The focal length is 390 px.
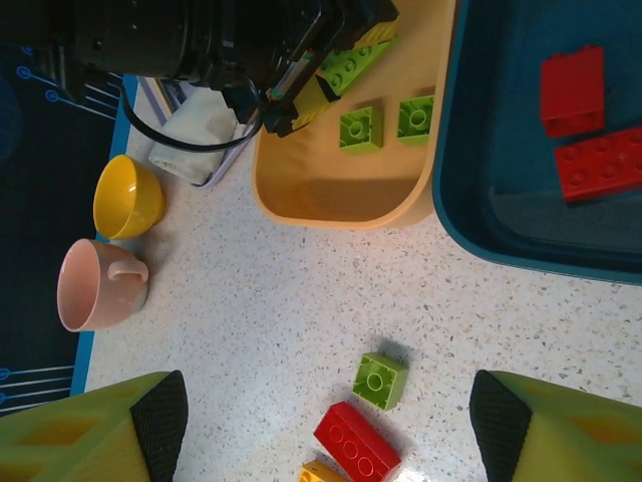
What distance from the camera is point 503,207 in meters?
0.274

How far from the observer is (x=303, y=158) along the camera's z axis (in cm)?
37.9

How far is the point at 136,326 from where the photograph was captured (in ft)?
1.758

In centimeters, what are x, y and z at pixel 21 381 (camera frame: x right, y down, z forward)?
(-46.2, 20.9, 59.7)

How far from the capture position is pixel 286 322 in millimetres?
380

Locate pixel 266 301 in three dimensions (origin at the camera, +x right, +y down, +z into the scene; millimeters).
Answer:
(-57, 58, 400)

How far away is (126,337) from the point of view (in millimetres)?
548

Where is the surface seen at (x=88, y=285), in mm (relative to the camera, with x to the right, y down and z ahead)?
(-317, 55, 529)

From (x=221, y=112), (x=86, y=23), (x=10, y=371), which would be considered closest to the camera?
(x=86, y=23)

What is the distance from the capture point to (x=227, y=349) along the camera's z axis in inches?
16.72

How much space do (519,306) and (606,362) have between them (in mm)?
56

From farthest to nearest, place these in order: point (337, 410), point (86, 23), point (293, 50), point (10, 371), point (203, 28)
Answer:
point (10, 371) → point (337, 410) → point (293, 50) → point (203, 28) → point (86, 23)

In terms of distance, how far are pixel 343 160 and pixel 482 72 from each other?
136 millimetres

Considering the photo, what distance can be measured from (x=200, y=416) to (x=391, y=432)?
0.776 ft

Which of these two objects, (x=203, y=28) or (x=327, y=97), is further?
(x=327, y=97)

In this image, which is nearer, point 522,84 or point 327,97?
point 522,84

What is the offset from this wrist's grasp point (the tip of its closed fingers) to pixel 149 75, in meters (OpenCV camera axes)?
(-0.090, -0.122, 0.107)

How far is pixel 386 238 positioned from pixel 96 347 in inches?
19.91

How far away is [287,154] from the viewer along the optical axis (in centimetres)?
36.4

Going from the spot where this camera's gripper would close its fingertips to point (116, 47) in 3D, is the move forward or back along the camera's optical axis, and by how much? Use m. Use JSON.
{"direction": "forward", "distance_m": 0.082}

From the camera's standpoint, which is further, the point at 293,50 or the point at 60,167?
the point at 60,167

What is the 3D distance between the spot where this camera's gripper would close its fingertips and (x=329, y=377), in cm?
26.3

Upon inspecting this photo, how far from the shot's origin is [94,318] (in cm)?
46.3

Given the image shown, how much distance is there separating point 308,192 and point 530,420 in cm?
32.3

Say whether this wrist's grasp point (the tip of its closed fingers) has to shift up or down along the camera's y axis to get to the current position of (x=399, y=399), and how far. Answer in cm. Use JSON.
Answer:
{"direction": "down", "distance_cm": 8.4}

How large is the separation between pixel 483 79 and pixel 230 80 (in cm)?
17.1

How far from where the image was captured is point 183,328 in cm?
47.5
